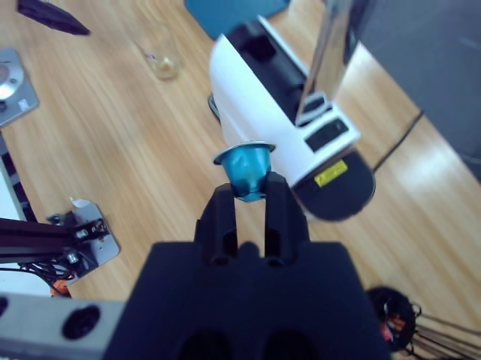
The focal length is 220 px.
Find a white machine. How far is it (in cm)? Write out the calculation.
Position in the image: (263, 90)
Edge pixels: (215, 44), (356, 213)
Size in pixels = sqrt((356 - 215)^2 + (213 - 44)^2) = 220 px
Actual size: about 26.6 cm
Distance from the camera = focal length * actual size / size in pixels = 220 * 26.6 / 220 = 26.6 cm
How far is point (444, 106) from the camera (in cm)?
141.8
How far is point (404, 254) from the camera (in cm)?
43.0
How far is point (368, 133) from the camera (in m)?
0.484
